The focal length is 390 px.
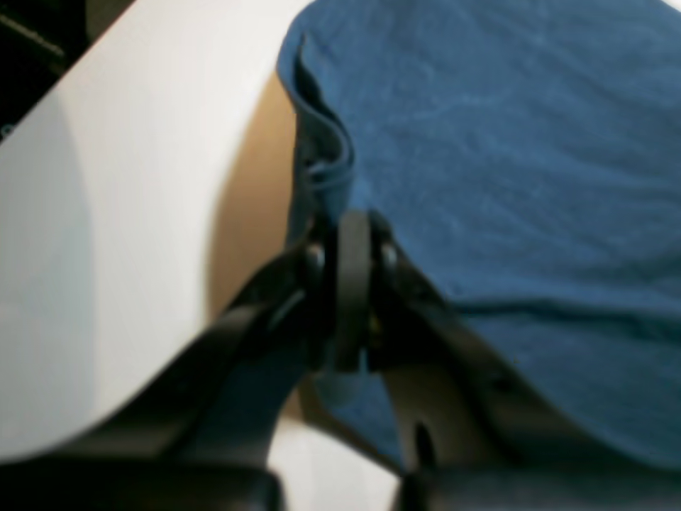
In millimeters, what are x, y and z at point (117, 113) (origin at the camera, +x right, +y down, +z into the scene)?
(-128, -81, 220)

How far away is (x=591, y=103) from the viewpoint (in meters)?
0.26

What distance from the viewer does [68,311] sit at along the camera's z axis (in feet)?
0.62

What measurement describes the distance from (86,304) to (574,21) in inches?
13.98

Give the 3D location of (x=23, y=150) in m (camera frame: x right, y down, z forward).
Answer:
(-0.173, -0.057, 0.208)

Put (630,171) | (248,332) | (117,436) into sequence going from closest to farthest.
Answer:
(117,436)
(248,332)
(630,171)

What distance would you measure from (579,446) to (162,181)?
218mm

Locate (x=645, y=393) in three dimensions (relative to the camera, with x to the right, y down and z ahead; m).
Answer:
(0.169, 0.077, 0.211)

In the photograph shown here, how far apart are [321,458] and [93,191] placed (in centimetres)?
18.3

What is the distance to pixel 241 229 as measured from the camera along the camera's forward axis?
211 millimetres

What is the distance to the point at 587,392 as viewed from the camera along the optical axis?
209 mm

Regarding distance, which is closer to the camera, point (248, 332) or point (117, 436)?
point (117, 436)

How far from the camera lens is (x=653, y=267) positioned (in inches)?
9.02

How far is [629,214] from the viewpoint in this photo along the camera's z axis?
23.8cm

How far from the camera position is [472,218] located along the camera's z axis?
0.23m

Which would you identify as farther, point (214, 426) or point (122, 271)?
point (122, 271)

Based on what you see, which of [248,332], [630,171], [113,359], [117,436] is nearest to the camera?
[117,436]

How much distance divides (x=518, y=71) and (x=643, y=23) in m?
0.12

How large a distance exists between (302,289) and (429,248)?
144 mm

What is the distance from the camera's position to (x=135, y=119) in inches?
8.67

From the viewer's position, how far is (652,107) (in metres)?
0.26

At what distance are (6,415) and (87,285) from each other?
0.220ft
